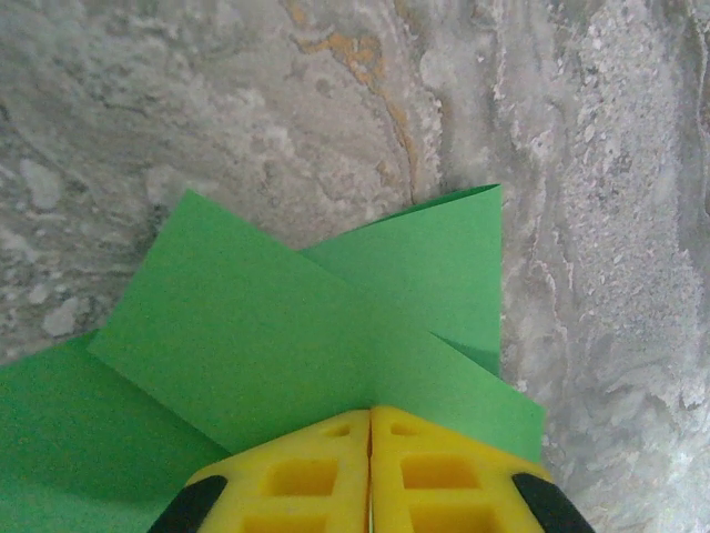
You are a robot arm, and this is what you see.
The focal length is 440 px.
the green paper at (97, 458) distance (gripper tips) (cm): 5.1
